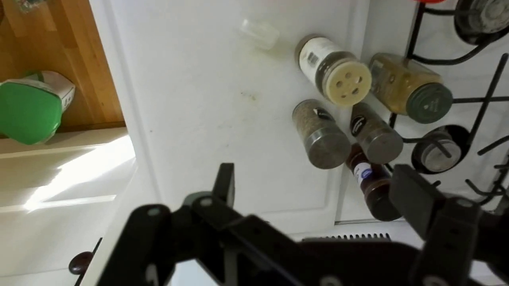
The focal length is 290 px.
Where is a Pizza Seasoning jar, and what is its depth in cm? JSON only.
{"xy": [338, 74], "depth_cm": 23.8}
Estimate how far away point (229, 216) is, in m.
0.105
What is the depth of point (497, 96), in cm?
44.2
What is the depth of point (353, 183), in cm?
49.0
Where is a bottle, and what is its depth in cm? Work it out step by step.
Position in the image: (408, 88)
Endpoints: (399, 114), (419, 63)
Apparent size = √((419 − 399)² + (114 − 63)²) = 55 px
Real size ≈ 6.3 cm
Distance = focal length × real size / apparent size = 290 × 6.3 / 55 = 33.2 cm
